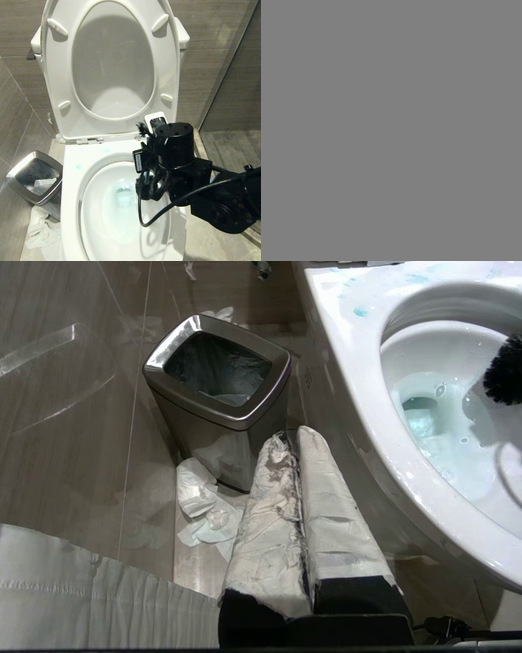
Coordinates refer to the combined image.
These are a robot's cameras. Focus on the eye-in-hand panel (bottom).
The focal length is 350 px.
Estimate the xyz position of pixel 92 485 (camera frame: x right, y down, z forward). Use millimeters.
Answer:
(-210, 36, 442)

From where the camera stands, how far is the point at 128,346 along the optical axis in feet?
2.000

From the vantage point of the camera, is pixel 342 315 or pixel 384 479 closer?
pixel 384 479

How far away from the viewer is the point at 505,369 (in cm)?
52.6

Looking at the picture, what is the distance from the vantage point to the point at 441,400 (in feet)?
2.099

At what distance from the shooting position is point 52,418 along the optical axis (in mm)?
372

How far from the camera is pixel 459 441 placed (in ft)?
1.938

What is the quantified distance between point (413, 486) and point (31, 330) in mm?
414

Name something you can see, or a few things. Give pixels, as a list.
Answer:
- brush (521, 368)

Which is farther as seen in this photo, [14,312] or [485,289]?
[485,289]

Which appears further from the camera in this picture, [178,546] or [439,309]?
[178,546]

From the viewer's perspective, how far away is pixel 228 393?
0.767 meters

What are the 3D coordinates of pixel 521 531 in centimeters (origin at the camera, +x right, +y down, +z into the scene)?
(33.8, 9.6, 46.3)

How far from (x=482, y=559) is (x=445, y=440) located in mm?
312

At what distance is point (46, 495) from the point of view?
35.3 centimetres

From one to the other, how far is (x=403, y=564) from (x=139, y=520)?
0.539 metres

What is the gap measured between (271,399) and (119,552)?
32.8 centimetres

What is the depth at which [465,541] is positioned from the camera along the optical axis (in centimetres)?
34.3
